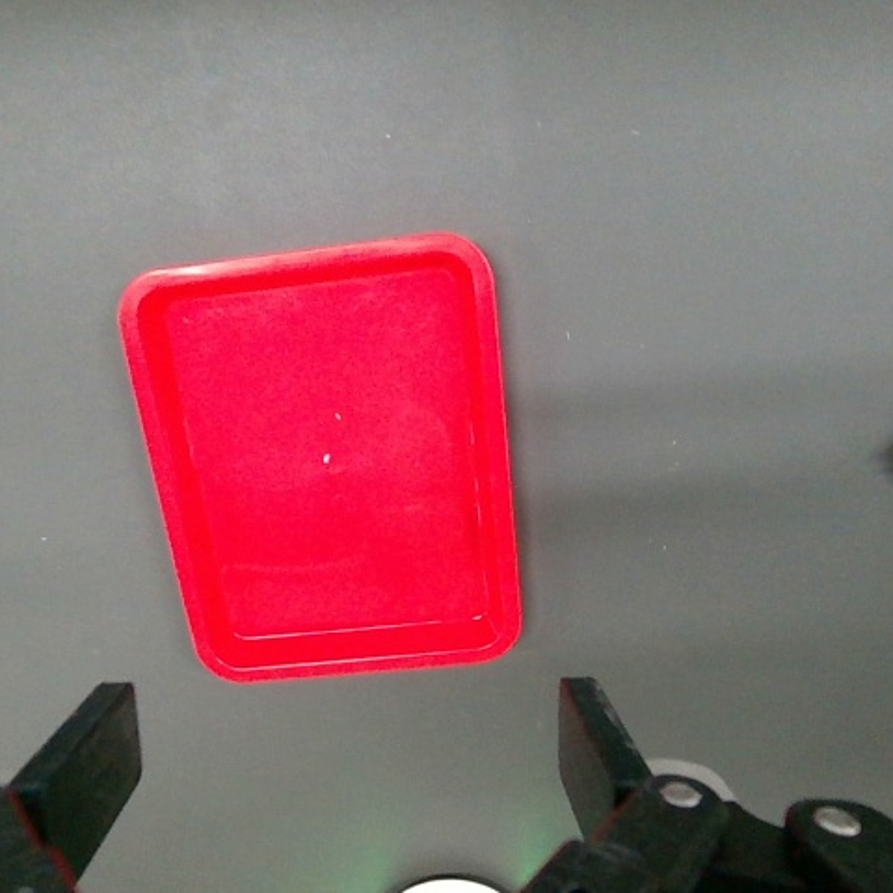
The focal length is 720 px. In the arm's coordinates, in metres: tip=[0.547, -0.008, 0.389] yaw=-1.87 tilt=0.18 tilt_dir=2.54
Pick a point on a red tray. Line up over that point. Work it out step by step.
Red tray: pixel (326, 456)
Going straight down, the gripper lands at: (410, 401)
Gap right in the picture ≈ -0.066 m
Gap up in the picture ≈ -0.043 m
Picture right, in the arm's axes = (cos(yaw), sin(yaw)) = (cos(-1.87), sin(-1.87)) = (-0.295, -0.956)
Picture up, in the arm's axes = (-sin(yaw), cos(yaw)) = (0.956, -0.295)
Move = gap right × picture right + gap up × picture up = -0.066 × (-0.295, -0.956) + (-0.043) × (0.956, -0.295) = (-0.022, 0.076) m
New position = tip + move = (0.547, -0.008) + (-0.022, 0.076) = (0.525, 0.068) m
Length of the move = √((-0.022)² + 0.076²) = 0.079 m
Lined up before moving (within 0.02 m)? 0.079 ≥ 0.02, so no
